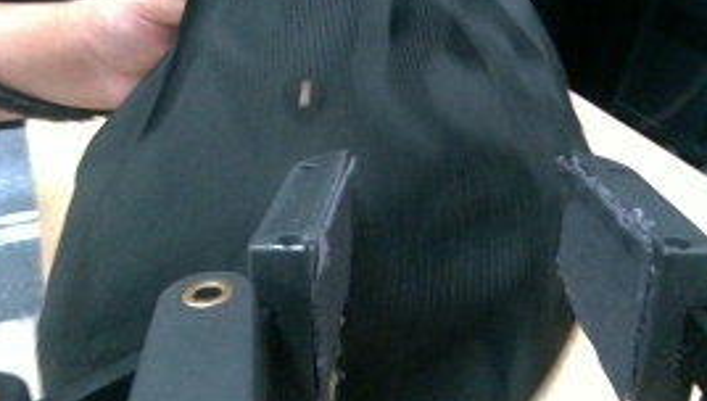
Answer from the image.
camera proximity the spot at 112,25 vs the spot at 291,307 = spot at 291,307
camera proximity the spot at 204,294 vs the spot at 391,249 = spot at 204,294
camera proximity the spot at 222,222 vs the spot at 106,54 = spot at 222,222
viewer distance to the spot at 249,183 (inches) = 5.7
the spot at 106,54 ↔ the spot at 249,183 distance (inches) = 6.7
